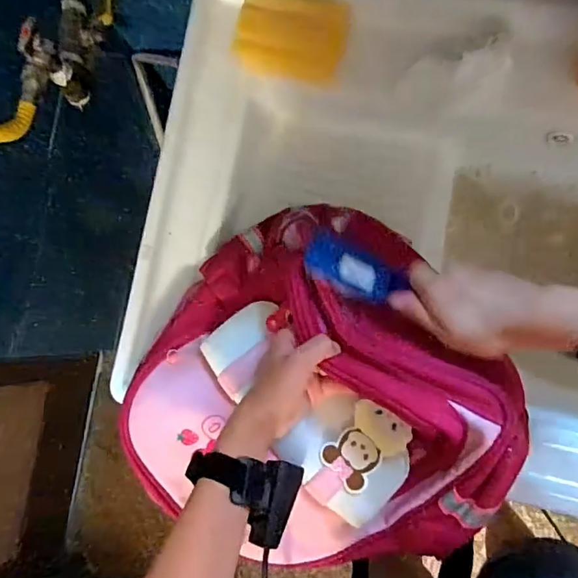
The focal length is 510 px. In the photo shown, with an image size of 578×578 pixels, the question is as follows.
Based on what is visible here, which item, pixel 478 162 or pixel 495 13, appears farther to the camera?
pixel 478 162

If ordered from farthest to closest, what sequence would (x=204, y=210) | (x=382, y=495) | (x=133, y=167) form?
(x=133, y=167)
(x=204, y=210)
(x=382, y=495)

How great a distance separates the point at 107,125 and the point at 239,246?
29.8 cm

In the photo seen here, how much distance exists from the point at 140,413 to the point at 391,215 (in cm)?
36.8

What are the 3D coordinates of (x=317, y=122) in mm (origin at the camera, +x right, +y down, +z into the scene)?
(34, -195, 612)

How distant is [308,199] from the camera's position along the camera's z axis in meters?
0.643

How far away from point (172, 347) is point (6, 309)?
28.3cm

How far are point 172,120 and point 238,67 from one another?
0.090 meters

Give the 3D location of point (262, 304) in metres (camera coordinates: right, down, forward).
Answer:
(-0.025, 0.016, 0.505)

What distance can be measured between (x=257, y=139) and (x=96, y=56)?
0.749 ft

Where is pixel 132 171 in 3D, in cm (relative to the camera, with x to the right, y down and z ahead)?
(-21.9, -16.4, 74.1)

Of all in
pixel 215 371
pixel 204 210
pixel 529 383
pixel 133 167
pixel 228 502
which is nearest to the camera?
pixel 228 502

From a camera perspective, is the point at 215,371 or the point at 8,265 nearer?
the point at 215,371

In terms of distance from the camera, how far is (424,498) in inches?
17.15

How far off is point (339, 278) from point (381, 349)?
0.074m

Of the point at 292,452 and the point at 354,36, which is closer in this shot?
the point at 292,452

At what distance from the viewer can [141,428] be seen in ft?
1.615

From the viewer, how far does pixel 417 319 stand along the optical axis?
42.0 centimetres

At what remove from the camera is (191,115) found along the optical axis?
555mm

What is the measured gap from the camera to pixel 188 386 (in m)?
0.497

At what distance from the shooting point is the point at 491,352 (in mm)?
386

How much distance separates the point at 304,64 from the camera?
0.586 metres

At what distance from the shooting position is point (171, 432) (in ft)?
1.610
